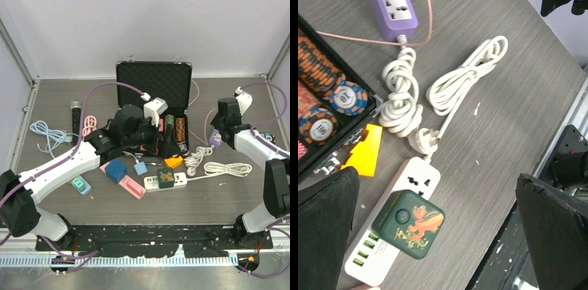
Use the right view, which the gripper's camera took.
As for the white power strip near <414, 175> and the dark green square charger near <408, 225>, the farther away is the white power strip.
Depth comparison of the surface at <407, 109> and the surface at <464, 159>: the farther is the surface at <464, 159>.
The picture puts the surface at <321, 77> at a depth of 30 cm.
